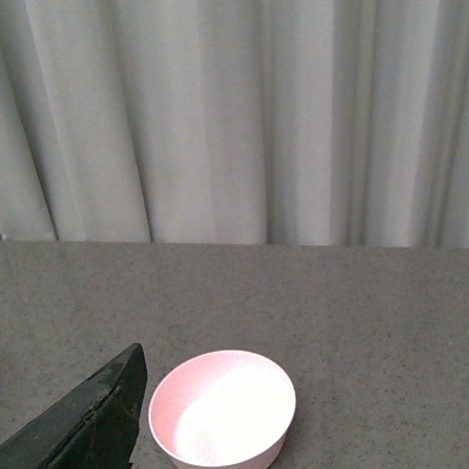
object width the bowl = 12.1 cm
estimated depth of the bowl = 35.7 cm
